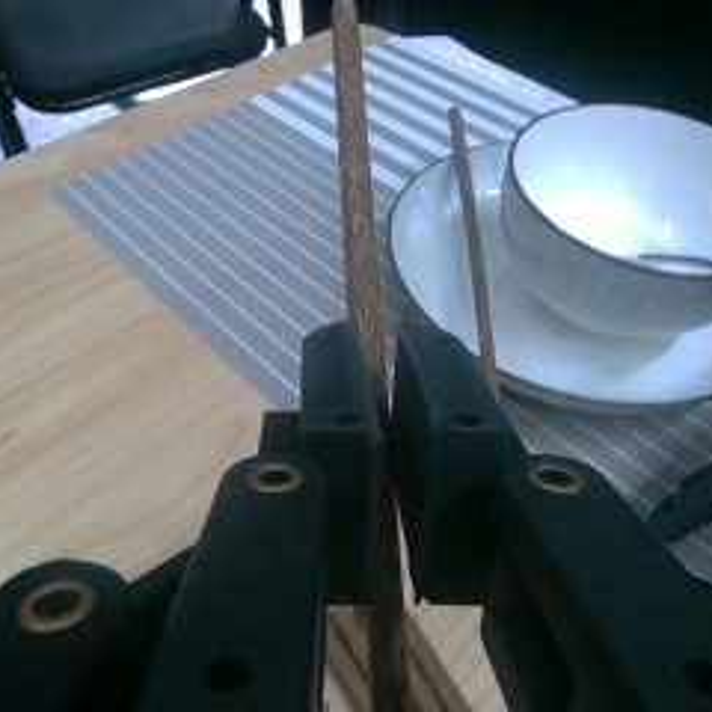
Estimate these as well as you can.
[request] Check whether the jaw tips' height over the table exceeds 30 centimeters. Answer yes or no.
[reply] No.
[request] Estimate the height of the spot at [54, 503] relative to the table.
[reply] It's 0.0 centimeters up.
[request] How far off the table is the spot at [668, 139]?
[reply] Its height is 6.6 centimeters.
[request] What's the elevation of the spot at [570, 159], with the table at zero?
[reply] It's 5.5 centimeters up.
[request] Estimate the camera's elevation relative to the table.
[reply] It's 22.4 centimeters up.
